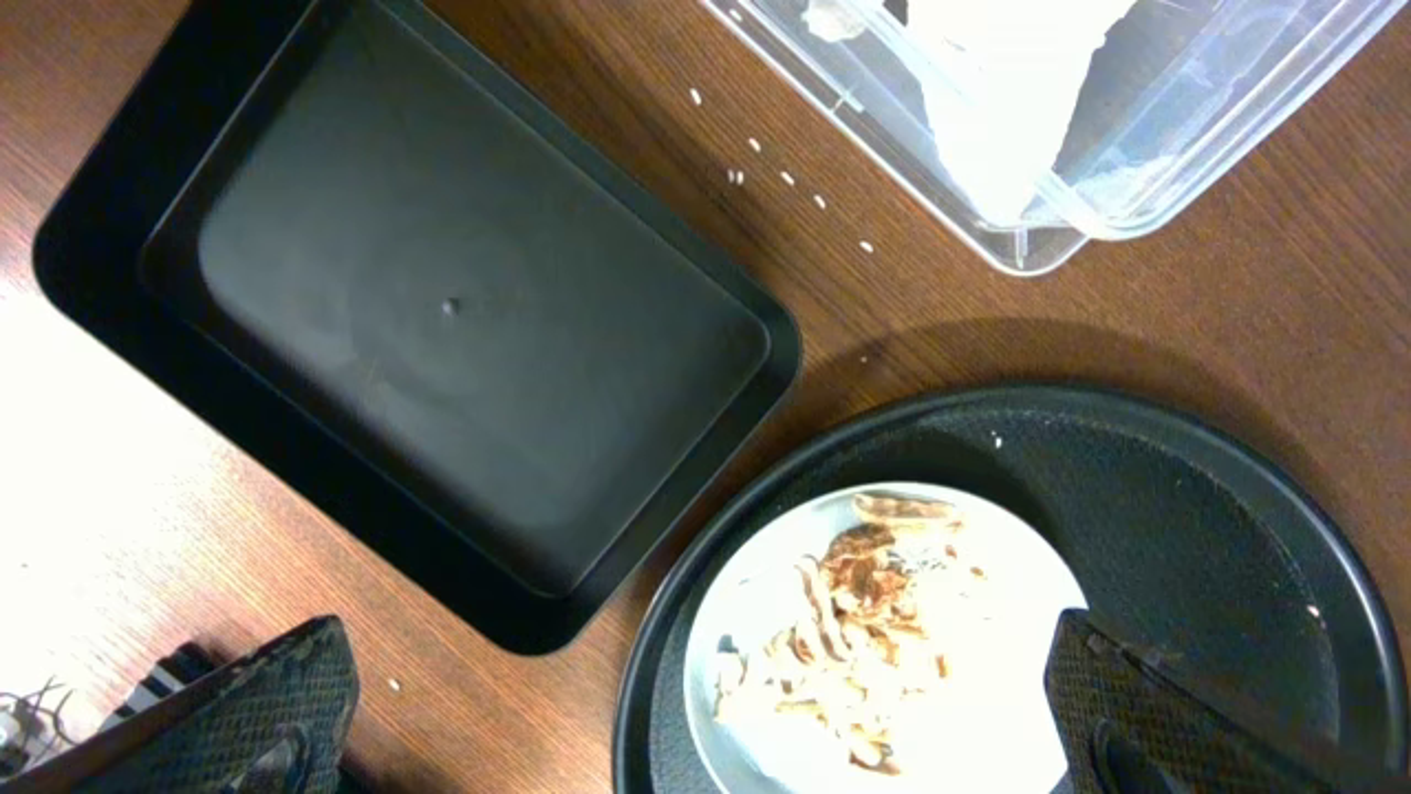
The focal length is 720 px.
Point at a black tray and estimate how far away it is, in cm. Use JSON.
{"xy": [345, 241], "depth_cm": 32.1}
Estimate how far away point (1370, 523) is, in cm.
33.5
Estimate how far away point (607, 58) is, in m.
0.310
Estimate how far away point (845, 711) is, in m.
0.336
